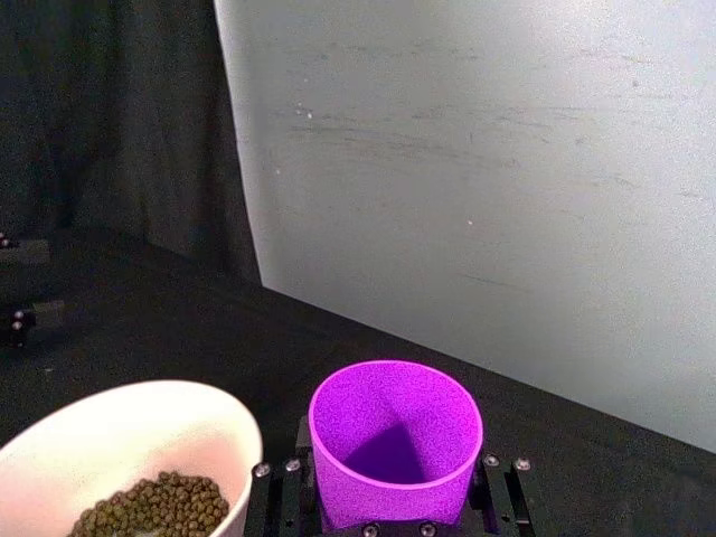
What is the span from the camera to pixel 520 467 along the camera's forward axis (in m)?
0.14

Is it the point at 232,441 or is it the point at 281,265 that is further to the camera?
the point at 281,265

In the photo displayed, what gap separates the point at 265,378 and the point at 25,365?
9.30 inches

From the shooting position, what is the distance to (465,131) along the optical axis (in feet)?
2.13

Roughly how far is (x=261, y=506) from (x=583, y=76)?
1.988ft

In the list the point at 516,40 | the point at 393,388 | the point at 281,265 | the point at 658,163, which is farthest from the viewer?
the point at 281,265

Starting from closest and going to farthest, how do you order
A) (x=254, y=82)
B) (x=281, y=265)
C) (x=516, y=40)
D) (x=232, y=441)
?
1. (x=232, y=441)
2. (x=516, y=40)
3. (x=254, y=82)
4. (x=281, y=265)

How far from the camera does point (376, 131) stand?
733 millimetres

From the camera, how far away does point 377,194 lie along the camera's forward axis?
772mm

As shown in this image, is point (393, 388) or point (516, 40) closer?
point (393, 388)

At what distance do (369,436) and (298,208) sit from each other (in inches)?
30.02

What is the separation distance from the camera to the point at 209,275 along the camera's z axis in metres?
0.59

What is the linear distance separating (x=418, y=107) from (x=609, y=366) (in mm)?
481

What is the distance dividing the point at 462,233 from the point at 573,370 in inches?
10.78

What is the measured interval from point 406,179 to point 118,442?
57.5 centimetres

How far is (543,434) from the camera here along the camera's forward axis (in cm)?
34.0

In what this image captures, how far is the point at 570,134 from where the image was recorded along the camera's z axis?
1.879 ft

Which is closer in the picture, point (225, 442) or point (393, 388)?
point (393, 388)

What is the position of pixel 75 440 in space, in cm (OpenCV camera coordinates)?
(-16.2, 9.8, 25.1)

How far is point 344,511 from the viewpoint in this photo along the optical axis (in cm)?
12.3

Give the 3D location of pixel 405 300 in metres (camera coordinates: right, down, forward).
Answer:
(0.089, 0.058, 0.816)

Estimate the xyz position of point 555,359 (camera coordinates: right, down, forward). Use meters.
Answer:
(0.312, 0.143, 0.690)

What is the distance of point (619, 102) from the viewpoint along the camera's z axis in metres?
0.53
